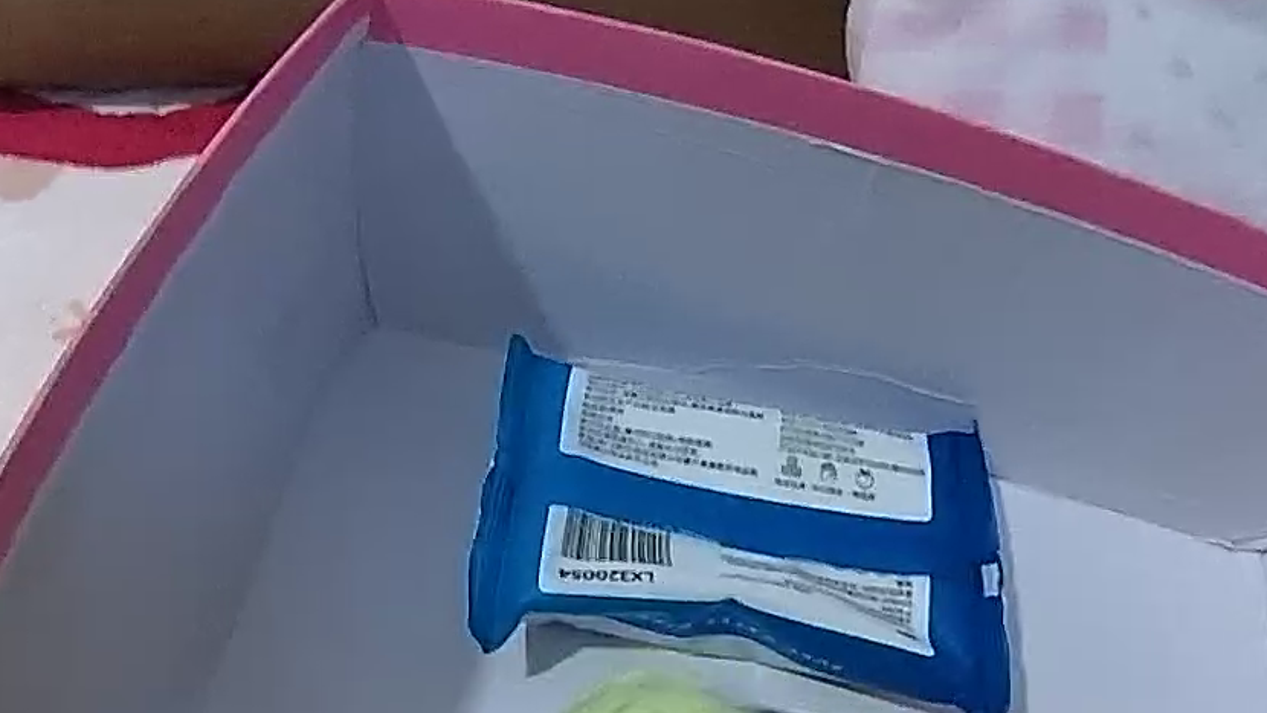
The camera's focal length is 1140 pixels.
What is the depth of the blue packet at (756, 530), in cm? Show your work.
Physical size: about 12.3 cm
Edge pixels: (483, 491), (998, 565)
Size in the image = sqrt((998 - 483)^2 + (565 - 491)^2) = 520 px
Depth = focal length * physical size / size in the image = 1140 * 12.3 / 520 = 27.0 cm
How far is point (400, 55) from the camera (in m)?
0.23
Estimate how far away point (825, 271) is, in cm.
26.5
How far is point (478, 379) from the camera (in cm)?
29.5
